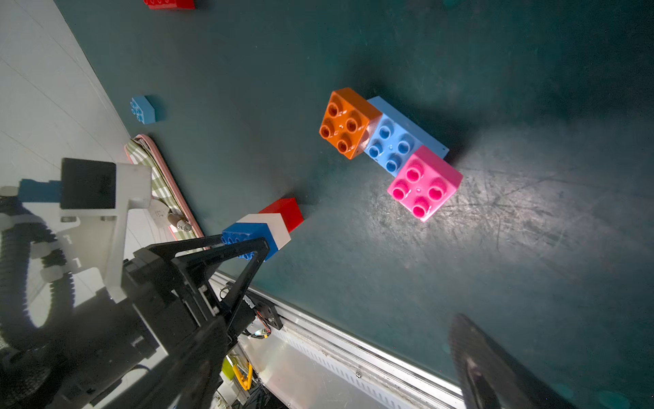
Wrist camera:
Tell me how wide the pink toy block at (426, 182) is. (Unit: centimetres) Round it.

3 centimetres

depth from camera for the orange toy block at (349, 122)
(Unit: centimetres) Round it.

15 centimetres

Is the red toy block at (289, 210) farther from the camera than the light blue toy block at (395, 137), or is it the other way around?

The red toy block

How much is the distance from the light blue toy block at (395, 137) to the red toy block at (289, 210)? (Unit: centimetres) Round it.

16 centimetres

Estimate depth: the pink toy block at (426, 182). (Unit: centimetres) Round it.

14 centimetres

